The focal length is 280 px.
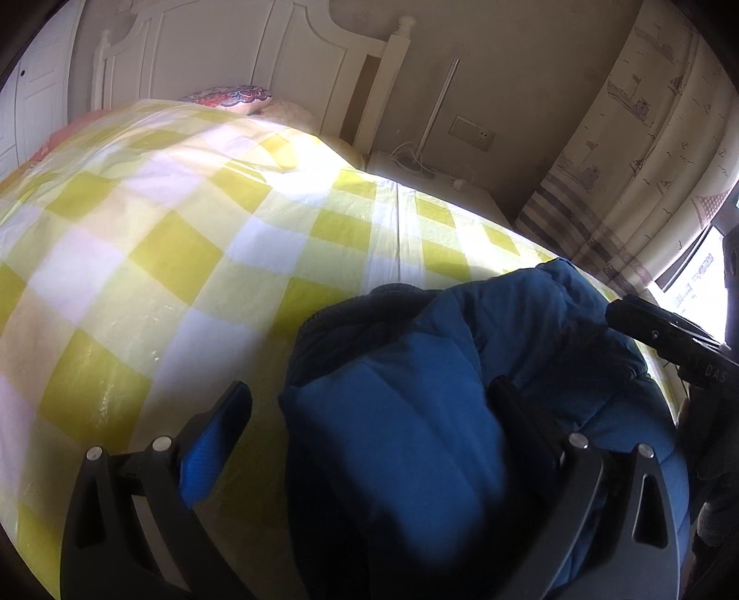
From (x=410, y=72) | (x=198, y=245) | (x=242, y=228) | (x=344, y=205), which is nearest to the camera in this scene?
(x=198, y=245)

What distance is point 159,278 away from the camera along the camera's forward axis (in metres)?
0.14

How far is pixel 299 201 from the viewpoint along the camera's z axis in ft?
0.92

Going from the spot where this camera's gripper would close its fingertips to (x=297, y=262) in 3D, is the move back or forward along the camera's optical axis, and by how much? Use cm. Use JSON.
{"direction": "forward", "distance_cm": 9.1}

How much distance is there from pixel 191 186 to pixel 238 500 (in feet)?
0.75

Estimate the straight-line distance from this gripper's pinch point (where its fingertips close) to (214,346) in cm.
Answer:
9.4

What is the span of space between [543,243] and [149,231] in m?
1.02

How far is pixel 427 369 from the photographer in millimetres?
93

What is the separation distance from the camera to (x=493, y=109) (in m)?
0.82

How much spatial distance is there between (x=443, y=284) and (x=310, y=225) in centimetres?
13.7

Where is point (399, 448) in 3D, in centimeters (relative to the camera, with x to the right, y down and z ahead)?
(0.9, 4.1, 7.2)

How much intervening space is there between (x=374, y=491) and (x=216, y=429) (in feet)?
0.18

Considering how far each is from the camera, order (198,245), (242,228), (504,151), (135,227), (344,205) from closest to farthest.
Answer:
(135,227) < (198,245) < (242,228) < (344,205) < (504,151)

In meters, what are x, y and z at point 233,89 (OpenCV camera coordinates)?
(-0.411, -0.657, 0.617)

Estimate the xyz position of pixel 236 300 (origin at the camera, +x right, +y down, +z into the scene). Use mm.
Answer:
(-89, -2, 178)

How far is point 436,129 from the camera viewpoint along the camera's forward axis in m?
0.91

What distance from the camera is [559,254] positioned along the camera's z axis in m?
0.81

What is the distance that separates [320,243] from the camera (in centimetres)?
24.7

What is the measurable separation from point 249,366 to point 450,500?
5.11 inches

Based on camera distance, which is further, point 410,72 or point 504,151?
point 504,151

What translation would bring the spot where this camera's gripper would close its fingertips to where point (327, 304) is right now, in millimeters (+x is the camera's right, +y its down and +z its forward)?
(-28, -34, 72)

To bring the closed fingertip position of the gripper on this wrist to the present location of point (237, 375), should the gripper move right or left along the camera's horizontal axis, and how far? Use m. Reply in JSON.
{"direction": "left", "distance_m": 0.074}

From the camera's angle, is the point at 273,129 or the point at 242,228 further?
the point at 273,129

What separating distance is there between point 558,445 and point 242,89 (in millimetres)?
989

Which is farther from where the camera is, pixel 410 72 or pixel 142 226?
pixel 410 72

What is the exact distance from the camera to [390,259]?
26.3 cm

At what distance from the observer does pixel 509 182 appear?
40.21 inches
